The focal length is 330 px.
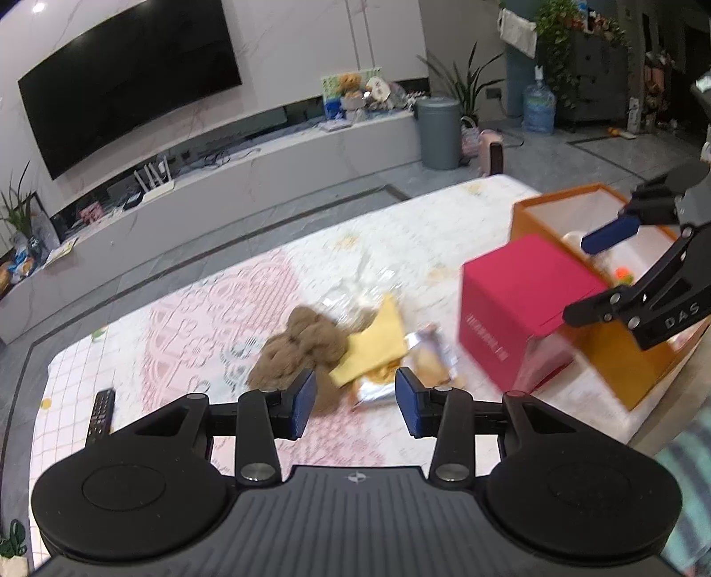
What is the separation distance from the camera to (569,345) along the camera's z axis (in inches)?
12.16

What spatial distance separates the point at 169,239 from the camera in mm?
1586

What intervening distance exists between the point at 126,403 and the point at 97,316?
1367 mm

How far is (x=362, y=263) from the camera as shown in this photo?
0.555 metres

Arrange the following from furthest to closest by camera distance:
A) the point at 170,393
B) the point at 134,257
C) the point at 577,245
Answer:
the point at 134,257 → the point at 170,393 → the point at 577,245

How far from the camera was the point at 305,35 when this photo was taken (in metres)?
1.402

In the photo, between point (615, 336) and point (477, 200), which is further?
point (477, 200)

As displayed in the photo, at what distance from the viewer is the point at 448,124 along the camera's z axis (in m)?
1.574

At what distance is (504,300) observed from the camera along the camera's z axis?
29.1 cm

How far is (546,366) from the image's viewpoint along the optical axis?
0.312 m

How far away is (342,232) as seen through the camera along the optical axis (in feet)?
2.090

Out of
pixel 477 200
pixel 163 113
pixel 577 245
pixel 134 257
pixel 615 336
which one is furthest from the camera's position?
pixel 134 257

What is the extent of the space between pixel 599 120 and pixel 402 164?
2.153m

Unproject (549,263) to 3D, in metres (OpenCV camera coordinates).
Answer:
(0.206, -0.038, 0.319)

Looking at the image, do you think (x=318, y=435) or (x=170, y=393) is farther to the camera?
(x=170, y=393)

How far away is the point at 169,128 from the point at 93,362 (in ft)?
4.935

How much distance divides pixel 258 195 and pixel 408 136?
92.5cm

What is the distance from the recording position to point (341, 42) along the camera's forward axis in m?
1.497

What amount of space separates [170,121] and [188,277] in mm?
896

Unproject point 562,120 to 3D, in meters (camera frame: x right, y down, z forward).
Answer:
(1.737, -1.523, 2.157)

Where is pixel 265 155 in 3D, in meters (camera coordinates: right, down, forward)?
(-0.489, -0.736, 1.550)

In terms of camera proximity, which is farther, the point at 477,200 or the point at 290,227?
the point at 290,227

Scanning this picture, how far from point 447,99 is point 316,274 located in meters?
1.585
